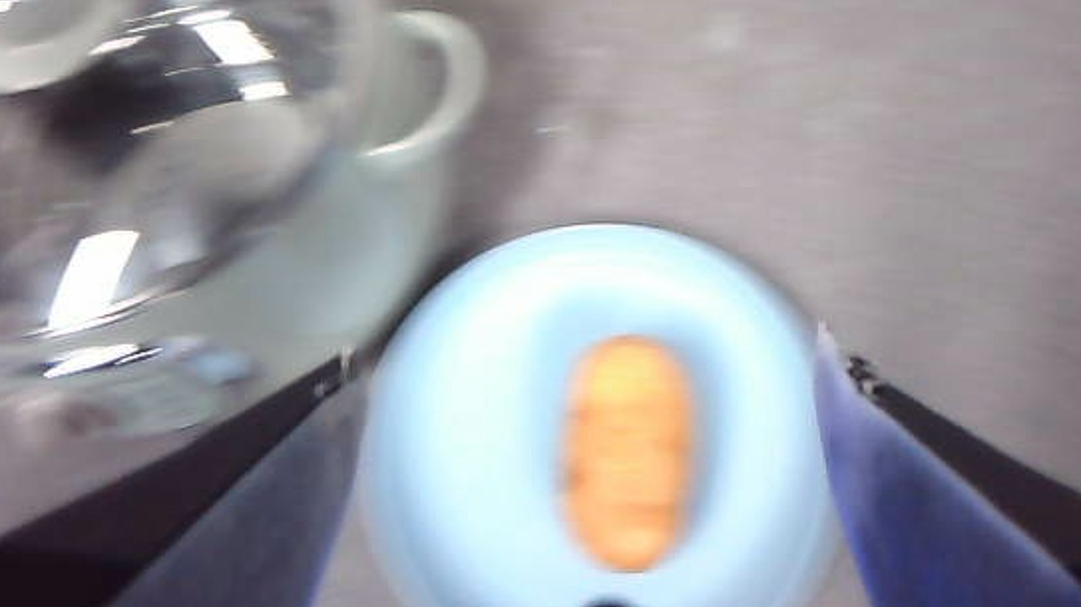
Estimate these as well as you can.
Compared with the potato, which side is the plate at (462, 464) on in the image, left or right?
left
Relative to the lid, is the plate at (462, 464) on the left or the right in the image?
right
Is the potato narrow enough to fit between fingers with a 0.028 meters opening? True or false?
false
